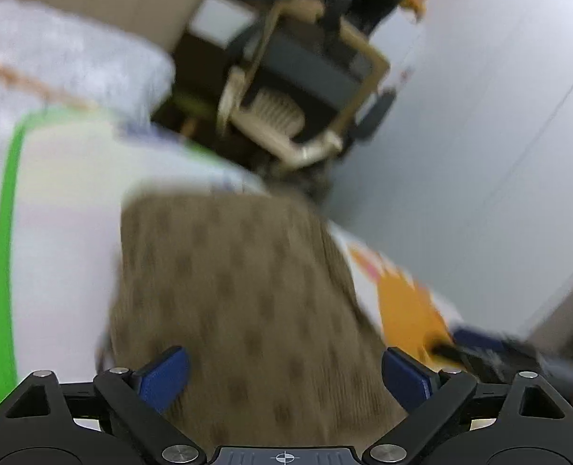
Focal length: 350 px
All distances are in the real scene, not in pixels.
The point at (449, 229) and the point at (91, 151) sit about 102 cm from each other.
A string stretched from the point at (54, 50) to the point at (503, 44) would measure 138 cm.
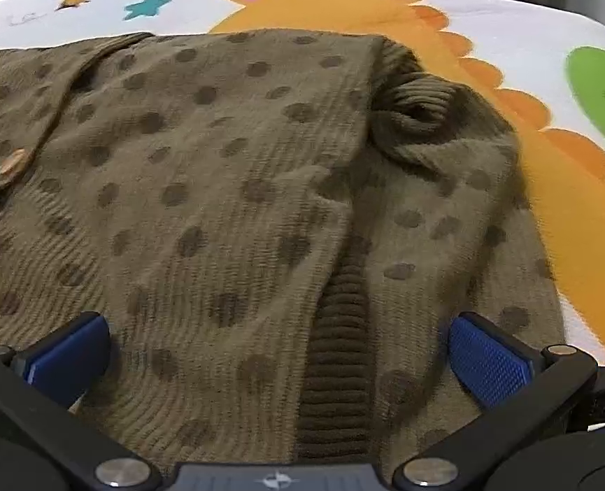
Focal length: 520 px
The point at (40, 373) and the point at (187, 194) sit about 8 cm from each other.
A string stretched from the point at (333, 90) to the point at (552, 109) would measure 13 cm.
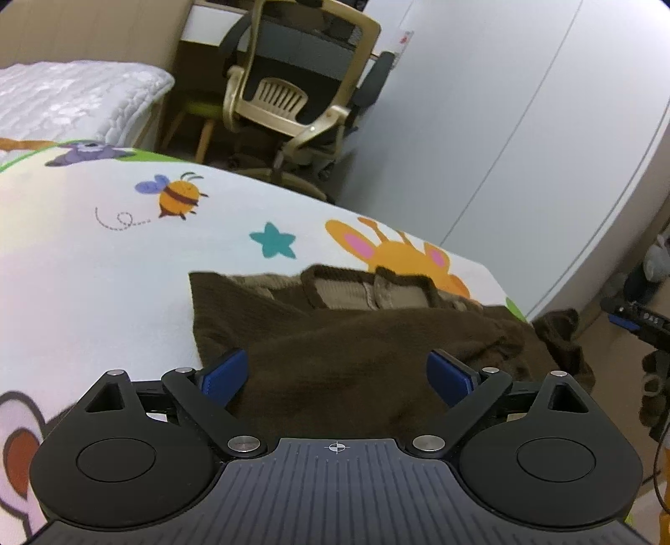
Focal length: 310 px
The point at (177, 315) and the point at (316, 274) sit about 12 cm from each other.
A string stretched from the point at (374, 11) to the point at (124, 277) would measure 153 cm.
